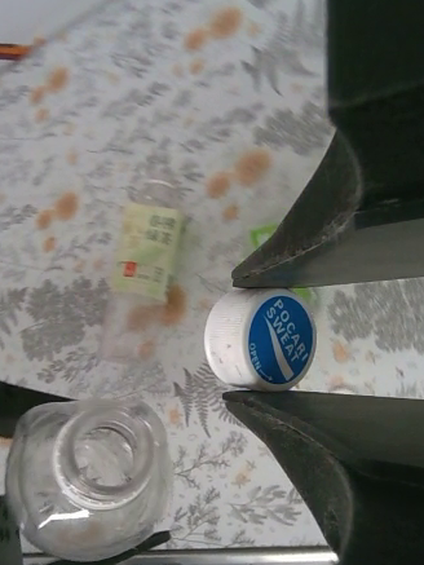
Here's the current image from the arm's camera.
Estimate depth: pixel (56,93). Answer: about 740 millimetres
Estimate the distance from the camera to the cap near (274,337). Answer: about 139 millimetres
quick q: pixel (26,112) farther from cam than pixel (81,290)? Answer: yes
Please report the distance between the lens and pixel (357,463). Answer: about 64 millimetres
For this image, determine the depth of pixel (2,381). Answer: about 221 millimetres
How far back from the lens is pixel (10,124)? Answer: about 773 millimetres
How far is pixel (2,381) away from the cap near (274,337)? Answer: about 142 millimetres
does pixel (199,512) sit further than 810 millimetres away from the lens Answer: no
